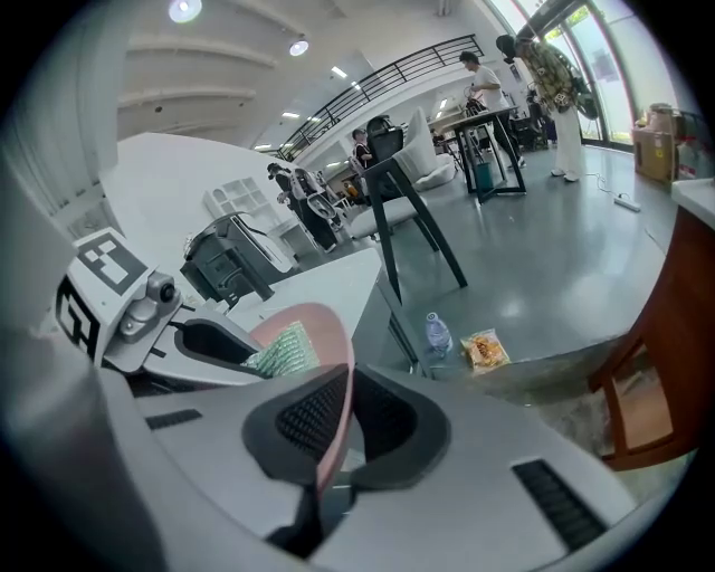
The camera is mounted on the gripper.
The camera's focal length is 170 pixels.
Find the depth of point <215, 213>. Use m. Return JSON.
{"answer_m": 2.029}

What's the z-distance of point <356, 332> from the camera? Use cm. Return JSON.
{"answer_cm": 20.9}

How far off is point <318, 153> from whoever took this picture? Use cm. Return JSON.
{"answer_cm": 462.9}

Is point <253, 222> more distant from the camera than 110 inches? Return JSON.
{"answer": false}

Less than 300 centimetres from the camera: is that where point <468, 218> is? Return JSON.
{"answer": true}

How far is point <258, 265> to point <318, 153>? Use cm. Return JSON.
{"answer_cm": 512.5}

